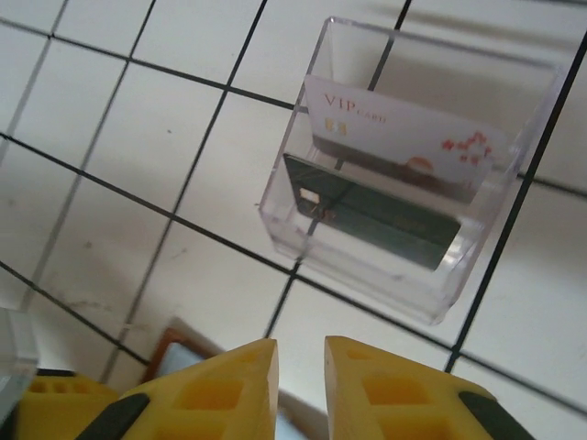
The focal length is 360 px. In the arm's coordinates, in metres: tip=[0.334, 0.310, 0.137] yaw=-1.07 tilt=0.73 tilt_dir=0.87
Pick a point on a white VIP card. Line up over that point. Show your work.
White VIP card: pixel (447, 147)
Going straight down, the gripper lands at: (367, 324)
Error right in the image ≈ 0.047 m
Error up in the image ≈ 0.080 m
Image right, in the arm's axes = (cos(yaw), sin(yaw)) = (cos(-1.07), sin(-1.07)) = (0.480, -0.877)
Image up, in the arm's axes = (-sin(yaw), cos(yaw)) = (0.877, 0.480)
Move = error right × image right + error up × image up = 0.047 × (0.480, -0.877) + 0.080 × (0.877, 0.480) = (0.093, -0.003) m
New position = tip + move = (0.334, 0.310) + (0.093, -0.003) = (0.427, 0.307) m
Distance to move = √(0.093² + (-0.003)²) = 0.093 m
Lined up already (within 0.02 m)? 0.093 ≥ 0.02, so no
